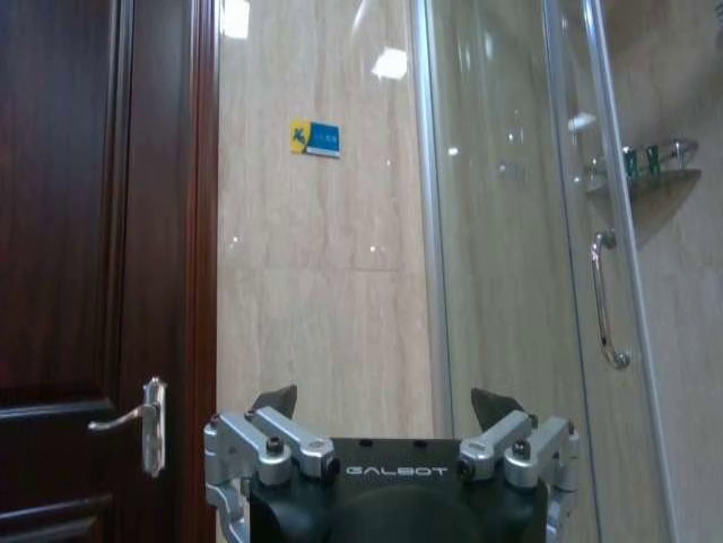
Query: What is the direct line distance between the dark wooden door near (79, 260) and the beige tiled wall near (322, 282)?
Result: approx. 52.6cm
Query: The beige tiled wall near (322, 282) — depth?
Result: approx. 87.5cm
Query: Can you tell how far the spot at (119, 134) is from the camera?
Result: approx. 83.6cm
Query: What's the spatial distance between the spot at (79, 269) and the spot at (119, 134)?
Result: approx. 24.6cm
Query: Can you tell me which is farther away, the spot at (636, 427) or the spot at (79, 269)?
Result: the spot at (79, 269)
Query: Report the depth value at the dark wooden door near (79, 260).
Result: approx. 78.4cm
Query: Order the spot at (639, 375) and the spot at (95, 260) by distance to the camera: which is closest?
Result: the spot at (639, 375)
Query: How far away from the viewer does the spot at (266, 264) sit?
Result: approx. 83.7cm
